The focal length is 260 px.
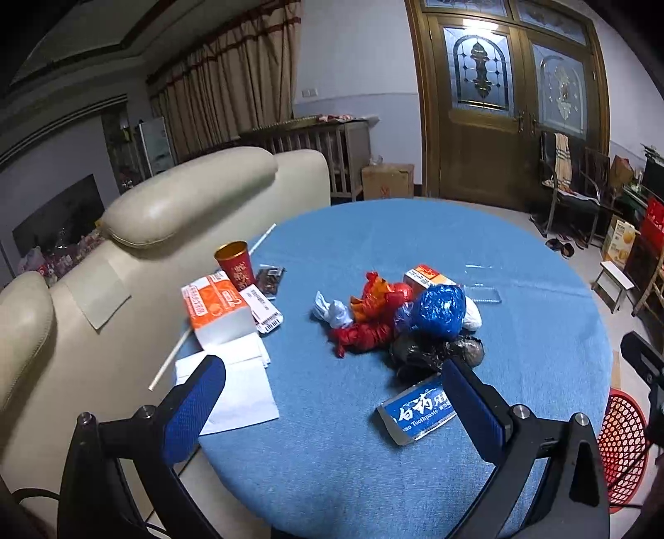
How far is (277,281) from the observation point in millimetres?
490

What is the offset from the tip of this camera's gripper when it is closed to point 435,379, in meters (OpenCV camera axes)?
(0.113, 0.068, 0.113)

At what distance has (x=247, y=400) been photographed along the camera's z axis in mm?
278

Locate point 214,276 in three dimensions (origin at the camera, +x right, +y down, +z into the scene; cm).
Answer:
(-20.0, -1.4, 40.7)

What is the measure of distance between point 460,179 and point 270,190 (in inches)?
92.66

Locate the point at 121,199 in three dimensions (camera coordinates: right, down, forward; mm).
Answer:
(-456, -185, 390)

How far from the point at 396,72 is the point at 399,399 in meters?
2.756

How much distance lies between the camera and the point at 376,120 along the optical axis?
2.184 meters

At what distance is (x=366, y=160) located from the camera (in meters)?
2.314

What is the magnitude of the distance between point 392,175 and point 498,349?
6.978 feet

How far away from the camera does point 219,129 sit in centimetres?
278.6

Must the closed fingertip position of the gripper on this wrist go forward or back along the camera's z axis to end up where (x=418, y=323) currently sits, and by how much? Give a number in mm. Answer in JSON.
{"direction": "forward", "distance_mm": 143}

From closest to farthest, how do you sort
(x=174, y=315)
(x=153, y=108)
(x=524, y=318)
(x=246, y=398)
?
(x=246, y=398) < (x=524, y=318) < (x=174, y=315) < (x=153, y=108)

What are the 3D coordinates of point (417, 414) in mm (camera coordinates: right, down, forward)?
(86, 129, 219)

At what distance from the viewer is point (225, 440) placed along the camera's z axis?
24.7 cm

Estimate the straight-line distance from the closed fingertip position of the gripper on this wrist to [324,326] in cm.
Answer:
26.4

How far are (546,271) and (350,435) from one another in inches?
20.76

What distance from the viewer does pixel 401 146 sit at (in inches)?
90.15

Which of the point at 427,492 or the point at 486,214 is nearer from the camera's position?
the point at 427,492

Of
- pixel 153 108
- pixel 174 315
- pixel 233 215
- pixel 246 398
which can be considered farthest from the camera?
pixel 153 108

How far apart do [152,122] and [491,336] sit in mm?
4711

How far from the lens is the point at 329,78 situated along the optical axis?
2048mm

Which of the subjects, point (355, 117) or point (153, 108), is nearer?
point (355, 117)

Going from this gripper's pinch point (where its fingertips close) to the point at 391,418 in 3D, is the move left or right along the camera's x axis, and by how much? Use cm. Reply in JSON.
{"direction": "right", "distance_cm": 6.1}

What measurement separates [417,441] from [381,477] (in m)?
0.057

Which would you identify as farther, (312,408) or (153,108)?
(153,108)

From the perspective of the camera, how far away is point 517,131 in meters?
1.665
